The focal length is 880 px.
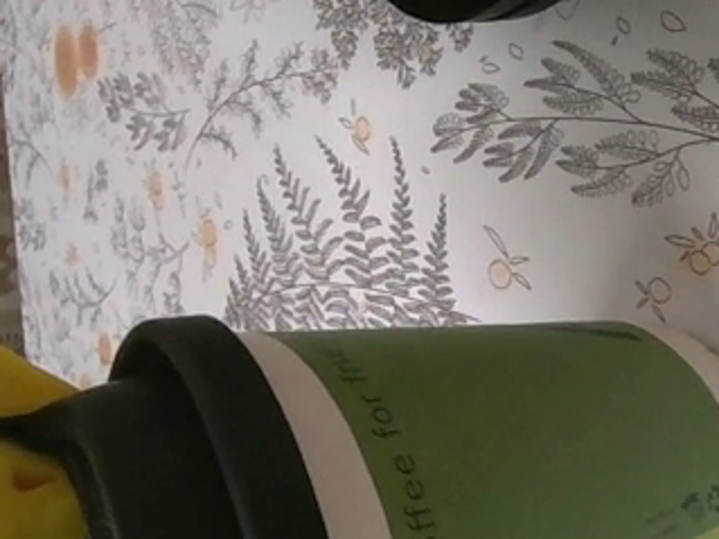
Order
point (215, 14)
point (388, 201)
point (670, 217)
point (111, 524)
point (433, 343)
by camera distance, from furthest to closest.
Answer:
point (215, 14) > point (388, 201) > point (670, 217) > point (433, 343) > point (111, 524)

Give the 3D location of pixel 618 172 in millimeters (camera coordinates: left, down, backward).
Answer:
(-59, -22, -195)

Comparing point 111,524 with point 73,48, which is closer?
point 111,524

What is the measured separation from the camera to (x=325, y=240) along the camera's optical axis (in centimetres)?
30.6

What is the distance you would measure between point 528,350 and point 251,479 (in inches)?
2.42

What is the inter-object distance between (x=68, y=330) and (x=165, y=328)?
47.1 cm

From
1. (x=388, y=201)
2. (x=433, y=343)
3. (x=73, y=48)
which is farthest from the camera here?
(x=73, y=48)

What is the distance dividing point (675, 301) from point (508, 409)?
71 millimetres

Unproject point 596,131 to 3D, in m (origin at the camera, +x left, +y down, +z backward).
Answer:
(-0.055, -0.032, -0.199)

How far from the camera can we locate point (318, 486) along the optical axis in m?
0.110

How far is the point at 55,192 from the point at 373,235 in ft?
1.105

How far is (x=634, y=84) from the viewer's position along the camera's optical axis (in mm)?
188

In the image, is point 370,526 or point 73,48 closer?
point 370,526

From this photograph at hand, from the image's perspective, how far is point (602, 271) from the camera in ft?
0.665

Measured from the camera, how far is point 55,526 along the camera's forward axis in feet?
0.445

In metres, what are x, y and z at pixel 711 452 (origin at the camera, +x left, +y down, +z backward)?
(-0.064, 0.033, -0.154)

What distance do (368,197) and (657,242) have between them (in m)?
0.112

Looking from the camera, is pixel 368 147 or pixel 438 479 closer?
pixel 438 479

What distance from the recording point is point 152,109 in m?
0.418

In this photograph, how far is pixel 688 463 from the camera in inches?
5.89

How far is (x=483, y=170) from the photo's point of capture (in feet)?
0.768

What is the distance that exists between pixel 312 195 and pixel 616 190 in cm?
13.6

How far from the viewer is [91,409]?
123 millimetres
